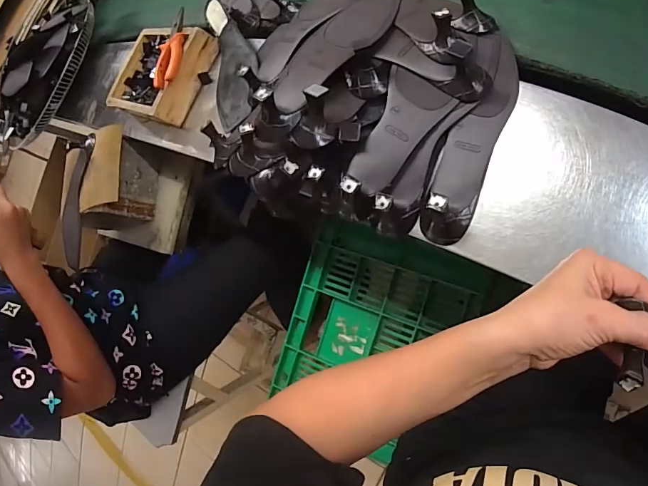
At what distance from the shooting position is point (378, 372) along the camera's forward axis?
0.969ft

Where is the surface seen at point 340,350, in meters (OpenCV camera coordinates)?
(0.027, 0.178, 0.710)

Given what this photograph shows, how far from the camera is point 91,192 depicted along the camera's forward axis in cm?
72.8

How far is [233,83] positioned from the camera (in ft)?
1.967

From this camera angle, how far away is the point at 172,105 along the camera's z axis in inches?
24.75

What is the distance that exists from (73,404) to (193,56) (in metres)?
0.554

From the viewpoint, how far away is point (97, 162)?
0.733m

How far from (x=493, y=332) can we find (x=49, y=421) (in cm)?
60.3

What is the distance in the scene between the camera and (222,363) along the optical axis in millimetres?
1559

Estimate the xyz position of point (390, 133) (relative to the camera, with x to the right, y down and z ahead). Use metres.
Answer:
(0.064, -0.111, 0.429)

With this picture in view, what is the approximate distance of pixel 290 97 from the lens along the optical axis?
17.51 inches

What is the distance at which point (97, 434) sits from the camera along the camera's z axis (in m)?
2.213

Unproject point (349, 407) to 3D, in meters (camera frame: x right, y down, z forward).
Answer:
(0.017, 0.118, 0.298)

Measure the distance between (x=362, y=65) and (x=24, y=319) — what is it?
638 millimetres

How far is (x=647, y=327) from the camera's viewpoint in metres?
0.207
